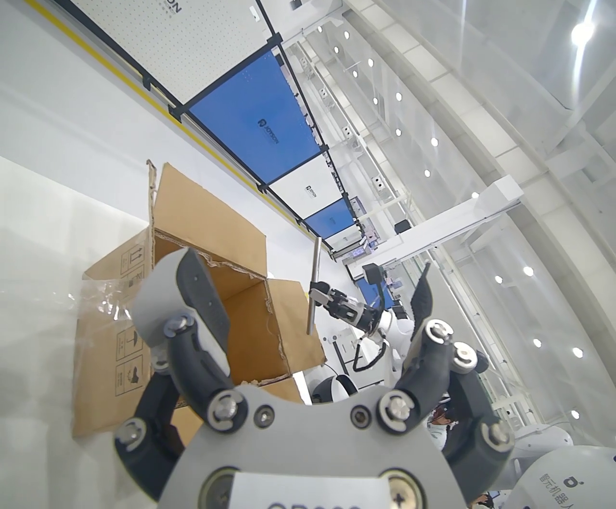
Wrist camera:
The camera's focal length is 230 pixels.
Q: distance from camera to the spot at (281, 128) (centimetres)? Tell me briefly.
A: The spot at (281, 128) has a depth from the camera of 263.0 centimetres.
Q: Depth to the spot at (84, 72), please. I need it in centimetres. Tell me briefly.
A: The estimated depth of the spot at (84, 72) from the camera is 123.5 centimetres.
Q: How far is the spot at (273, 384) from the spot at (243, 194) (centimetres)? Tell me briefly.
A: Straight-line distance, the spot at (273, 384) to the spot at (243, 194): 264.0 centimetres.
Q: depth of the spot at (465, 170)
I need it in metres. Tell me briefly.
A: Relative to the camera, the spot at (465, 170) sits at a depth of 7.365 metres.
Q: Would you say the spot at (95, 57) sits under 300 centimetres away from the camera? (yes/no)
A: Yes
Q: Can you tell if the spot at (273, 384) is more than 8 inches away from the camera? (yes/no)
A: Yes
